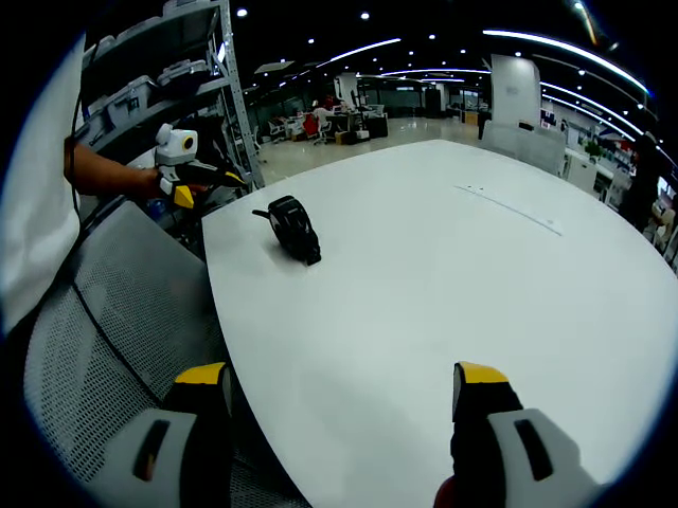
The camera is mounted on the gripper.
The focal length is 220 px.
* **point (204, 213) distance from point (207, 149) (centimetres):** 34.2
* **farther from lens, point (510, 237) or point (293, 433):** point (510, 237)
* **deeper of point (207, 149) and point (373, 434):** point (207, 149)
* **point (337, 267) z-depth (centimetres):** 31.8
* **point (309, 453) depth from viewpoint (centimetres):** 13.8
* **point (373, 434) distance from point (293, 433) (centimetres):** 7.0
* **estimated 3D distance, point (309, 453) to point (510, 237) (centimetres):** 42.6
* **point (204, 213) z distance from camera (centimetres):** 91.2
